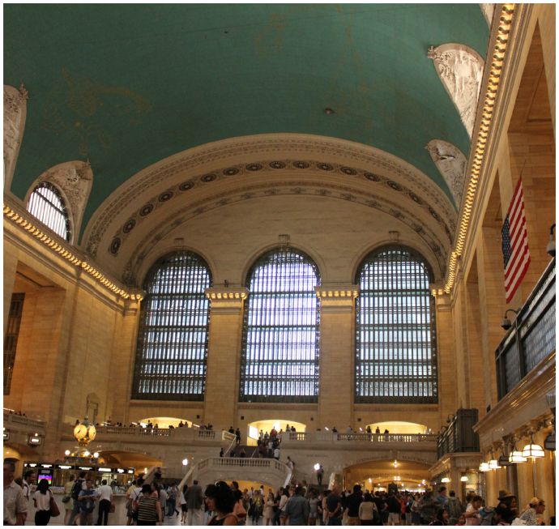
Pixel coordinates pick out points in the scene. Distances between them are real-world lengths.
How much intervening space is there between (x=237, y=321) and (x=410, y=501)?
14.5 metres

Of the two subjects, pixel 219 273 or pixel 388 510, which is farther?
pixel 219 273

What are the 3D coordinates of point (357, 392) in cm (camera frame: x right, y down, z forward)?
(360, 590, 3209)

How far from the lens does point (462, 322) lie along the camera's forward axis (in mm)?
23797

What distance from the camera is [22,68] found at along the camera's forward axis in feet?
70.6

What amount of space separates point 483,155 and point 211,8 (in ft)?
30.0

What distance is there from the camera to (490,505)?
1580 centimetres

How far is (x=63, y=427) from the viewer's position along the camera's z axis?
93.1ft

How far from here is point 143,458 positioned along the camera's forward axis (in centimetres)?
2948

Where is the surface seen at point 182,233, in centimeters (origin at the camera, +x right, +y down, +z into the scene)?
(-497, -158, 3575)

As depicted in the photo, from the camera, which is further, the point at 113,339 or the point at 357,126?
the point at 113,339

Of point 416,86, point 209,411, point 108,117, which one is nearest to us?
point 416,86

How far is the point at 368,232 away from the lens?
34.2 metres

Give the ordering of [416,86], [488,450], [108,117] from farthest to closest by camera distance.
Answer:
1. [108,117]
2. [416,86]
3. [488,450]

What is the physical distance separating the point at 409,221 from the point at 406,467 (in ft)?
37.9

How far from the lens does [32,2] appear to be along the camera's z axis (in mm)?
18781

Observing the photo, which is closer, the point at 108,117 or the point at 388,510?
the point at 388,510

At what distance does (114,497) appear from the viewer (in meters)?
14.6

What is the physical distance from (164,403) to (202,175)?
432 inches

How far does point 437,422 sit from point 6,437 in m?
17.9

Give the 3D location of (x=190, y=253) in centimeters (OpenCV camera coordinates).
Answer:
(-455, -58, 3575)

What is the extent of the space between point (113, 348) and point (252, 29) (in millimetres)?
18185

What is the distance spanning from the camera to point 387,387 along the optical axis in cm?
3195
